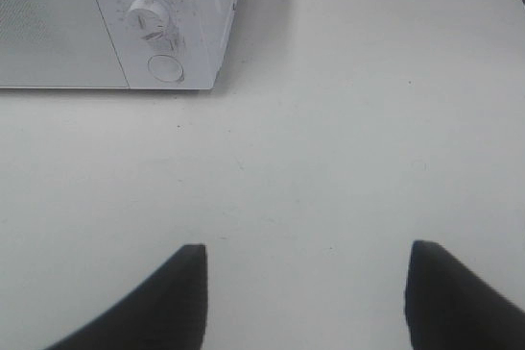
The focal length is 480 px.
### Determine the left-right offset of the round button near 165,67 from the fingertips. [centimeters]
14.1 left

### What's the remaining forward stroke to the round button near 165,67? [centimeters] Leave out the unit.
40.8

